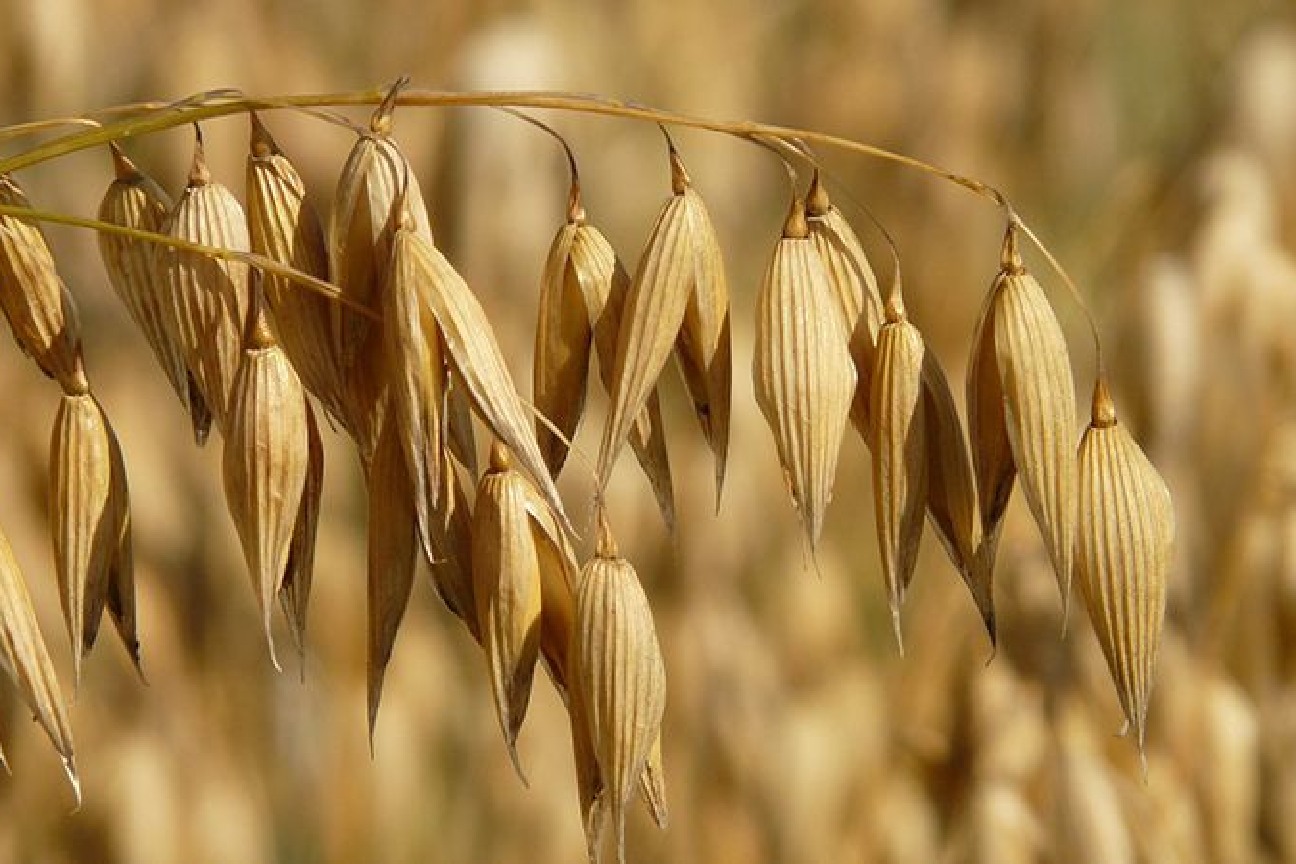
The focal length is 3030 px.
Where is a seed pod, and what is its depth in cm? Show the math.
Position in the image: (1024, 413)
Opposite edges: (1008, 229), (1062, 601)
Size in the image = sqrt((1062 - 1008)^2 + (601 - 229)^2) = 376 px
True size: about 2.4 cm
Depth = focal length * true size / size in the image = 3030 * 2.4 / 376 = 19.3 cm
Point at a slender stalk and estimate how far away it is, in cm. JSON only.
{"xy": [166, 240], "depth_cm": 17.6}
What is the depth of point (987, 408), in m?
0.20
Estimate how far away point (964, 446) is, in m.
0.20
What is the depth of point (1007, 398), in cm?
19.3
